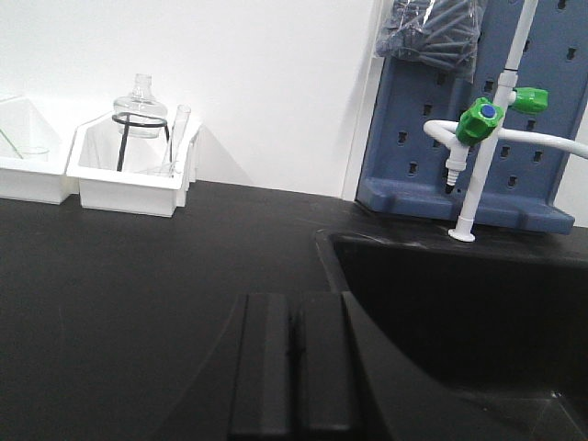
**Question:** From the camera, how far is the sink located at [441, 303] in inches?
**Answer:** 29.6

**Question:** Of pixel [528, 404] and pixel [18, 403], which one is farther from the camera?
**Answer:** pixel [528, 404]

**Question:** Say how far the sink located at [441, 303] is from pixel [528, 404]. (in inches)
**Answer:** 10.3

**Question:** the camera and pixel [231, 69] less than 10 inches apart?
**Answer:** no

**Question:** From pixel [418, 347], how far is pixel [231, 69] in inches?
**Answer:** 23.3

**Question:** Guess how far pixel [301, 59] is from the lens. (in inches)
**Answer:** 32.8

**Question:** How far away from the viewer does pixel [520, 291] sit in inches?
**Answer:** 29.8

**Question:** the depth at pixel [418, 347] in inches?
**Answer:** 30.5

